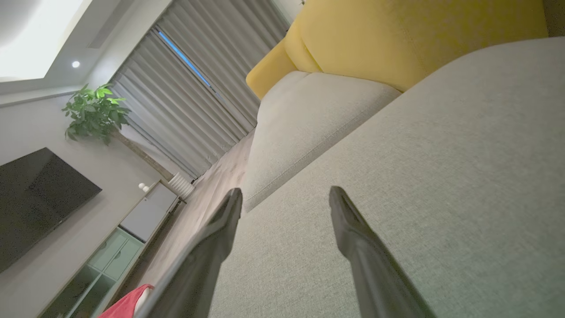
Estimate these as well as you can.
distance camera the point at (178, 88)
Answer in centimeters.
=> 338.7 cm
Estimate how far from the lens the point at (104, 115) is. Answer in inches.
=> 108.0 in
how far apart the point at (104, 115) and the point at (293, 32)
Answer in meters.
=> 2.681 m
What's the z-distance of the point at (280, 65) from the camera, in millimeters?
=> 2519 mm
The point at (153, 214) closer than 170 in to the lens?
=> Yes
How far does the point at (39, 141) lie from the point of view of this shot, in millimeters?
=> 2248 mm
